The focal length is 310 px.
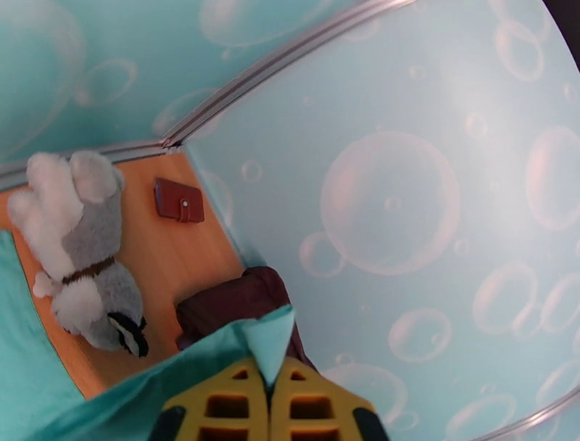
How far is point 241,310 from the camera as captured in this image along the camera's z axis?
511mm

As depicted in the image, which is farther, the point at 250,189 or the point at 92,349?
the point at 250,189

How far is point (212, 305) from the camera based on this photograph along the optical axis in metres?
0.475

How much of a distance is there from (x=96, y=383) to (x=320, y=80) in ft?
2.061

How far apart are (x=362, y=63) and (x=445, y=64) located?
16.9cm

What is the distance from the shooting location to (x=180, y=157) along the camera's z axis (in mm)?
624

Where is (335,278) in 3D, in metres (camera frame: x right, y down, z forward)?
(0.135, 0.119, 0.642)

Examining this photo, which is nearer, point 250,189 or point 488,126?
point 488,126

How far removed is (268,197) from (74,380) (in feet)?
1.674

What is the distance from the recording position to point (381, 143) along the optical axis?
1.766 ft

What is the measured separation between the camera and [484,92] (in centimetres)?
42.8

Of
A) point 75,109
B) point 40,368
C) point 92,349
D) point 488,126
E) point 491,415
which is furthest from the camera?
point 491,415

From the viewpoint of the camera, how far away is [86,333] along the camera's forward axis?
275 millimetres

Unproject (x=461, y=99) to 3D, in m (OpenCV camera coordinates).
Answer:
(0.357, -0.233, 0.453)

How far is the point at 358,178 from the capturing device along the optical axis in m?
0.572

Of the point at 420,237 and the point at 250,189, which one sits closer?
the point at 420,237

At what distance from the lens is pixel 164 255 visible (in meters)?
0.489

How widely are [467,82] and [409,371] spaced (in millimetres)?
665

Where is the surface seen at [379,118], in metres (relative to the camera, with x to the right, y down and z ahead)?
(0.202, -0.196, 0.527)

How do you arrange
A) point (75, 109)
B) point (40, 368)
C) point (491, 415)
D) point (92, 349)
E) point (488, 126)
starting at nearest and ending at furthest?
point (40, 368)
point (92, 349)
point (75, 109)
point (488, 126)
point (491, 415)

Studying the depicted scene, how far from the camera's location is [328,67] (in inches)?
20.96

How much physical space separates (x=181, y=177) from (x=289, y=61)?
12.61 inches

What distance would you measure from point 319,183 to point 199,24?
0.379 meters
